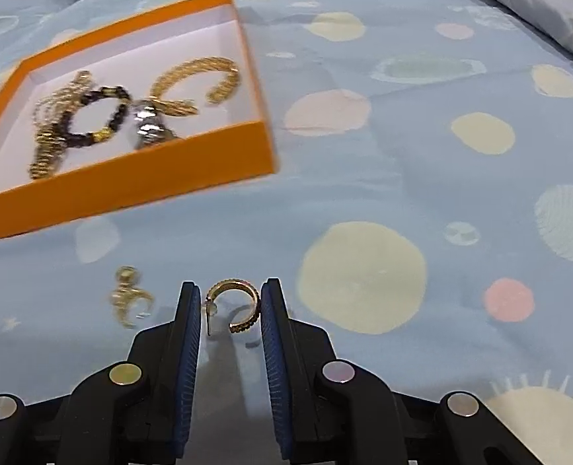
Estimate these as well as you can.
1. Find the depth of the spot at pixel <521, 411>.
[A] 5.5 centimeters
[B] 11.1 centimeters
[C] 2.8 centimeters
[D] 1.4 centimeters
B
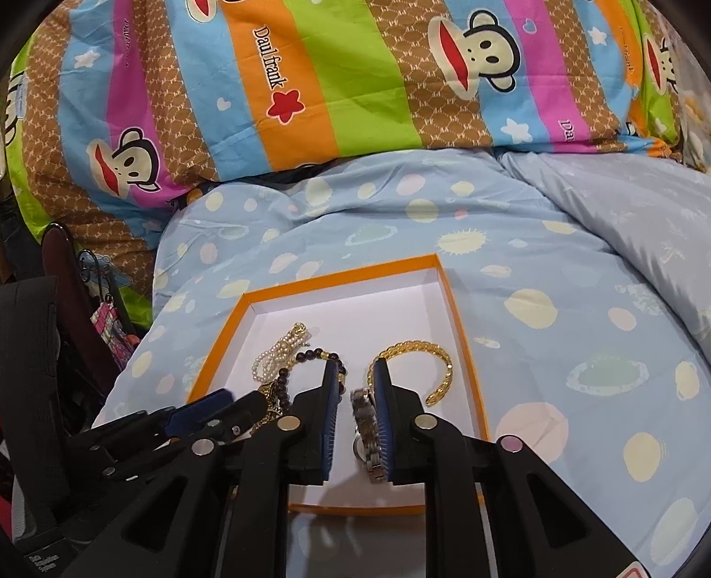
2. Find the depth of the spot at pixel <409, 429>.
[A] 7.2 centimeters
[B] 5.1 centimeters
A
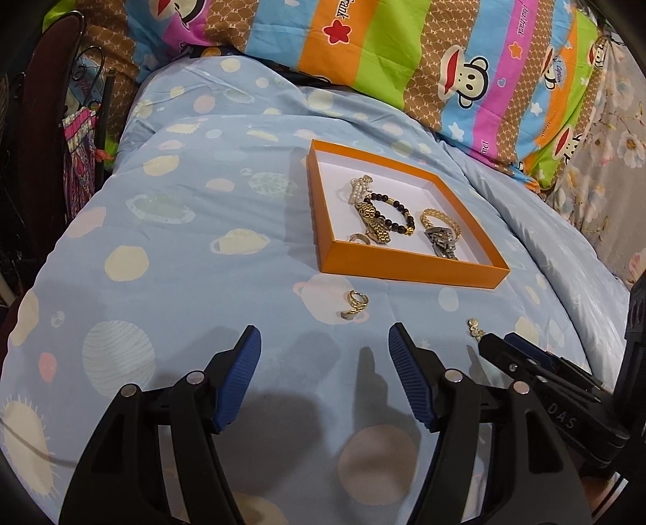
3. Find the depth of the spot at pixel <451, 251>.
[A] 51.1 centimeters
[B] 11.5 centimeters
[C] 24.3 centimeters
C
